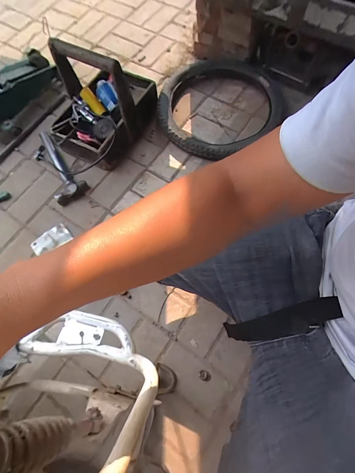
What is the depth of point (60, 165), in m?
0.88
